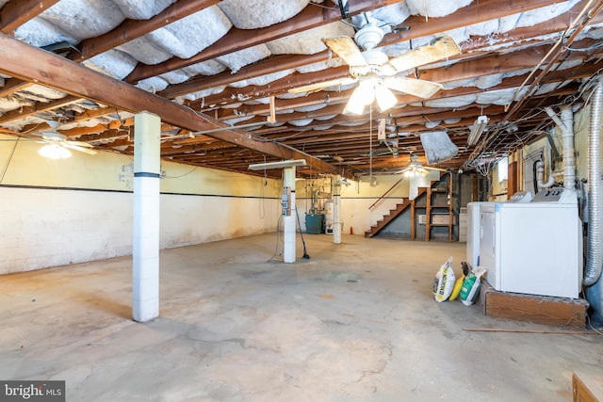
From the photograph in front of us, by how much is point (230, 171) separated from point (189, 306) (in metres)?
6.97

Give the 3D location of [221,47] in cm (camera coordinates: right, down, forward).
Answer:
(-57, -111, 207)

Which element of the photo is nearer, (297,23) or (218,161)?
(297,23)

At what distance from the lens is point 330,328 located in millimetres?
2795

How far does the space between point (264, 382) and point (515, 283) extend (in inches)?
109

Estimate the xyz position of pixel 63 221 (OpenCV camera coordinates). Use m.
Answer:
(-4.67, 0.41, 5.63)

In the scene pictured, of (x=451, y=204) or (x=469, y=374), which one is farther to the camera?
(x=451, y=204)

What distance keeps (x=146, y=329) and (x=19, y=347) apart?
94 centimetres

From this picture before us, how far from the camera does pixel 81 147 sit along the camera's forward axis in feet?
15.4

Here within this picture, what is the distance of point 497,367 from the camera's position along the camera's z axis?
6.91ft

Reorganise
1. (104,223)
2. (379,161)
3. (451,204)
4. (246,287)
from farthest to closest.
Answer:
(451,204) > (379,161) > (104,223) > (246,287)

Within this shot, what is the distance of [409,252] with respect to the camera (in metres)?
7.08

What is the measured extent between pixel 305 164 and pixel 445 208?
6.29m

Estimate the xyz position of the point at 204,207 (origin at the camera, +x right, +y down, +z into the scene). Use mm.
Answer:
(-3005, 205, 8922)

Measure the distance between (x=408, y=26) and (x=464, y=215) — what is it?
29.0 feet

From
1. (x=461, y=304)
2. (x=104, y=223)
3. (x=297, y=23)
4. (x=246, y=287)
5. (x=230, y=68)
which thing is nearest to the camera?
(x=297, y=23)

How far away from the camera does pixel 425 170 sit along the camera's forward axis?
7.18 metres

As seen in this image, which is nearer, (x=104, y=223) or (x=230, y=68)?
(x=230, y=68)

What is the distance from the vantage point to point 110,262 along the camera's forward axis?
5945mm

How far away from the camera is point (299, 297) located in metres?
3.69

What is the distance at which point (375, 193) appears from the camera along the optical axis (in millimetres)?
10867

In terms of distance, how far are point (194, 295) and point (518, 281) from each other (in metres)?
3.81

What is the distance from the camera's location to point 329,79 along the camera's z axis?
2529 millimetres
